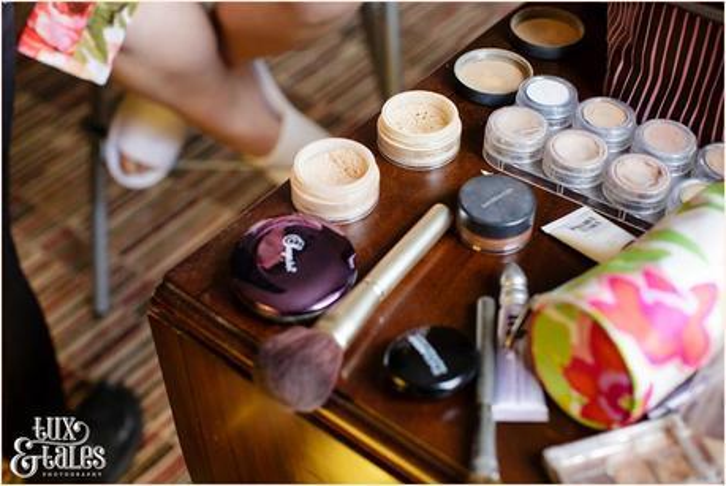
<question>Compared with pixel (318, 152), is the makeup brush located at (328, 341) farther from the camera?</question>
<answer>No.</answer>
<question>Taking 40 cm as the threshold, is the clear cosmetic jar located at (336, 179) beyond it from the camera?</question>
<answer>Yes.</answer>
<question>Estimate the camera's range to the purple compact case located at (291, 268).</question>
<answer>85.9 cm.</answer>
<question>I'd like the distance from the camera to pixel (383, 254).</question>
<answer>88.2 cm.</answer>
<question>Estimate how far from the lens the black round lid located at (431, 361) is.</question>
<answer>81.4 cm.</answer>
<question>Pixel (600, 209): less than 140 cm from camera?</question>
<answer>Yes.</answer>
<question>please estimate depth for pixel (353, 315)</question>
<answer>82.7 cm.</answer>
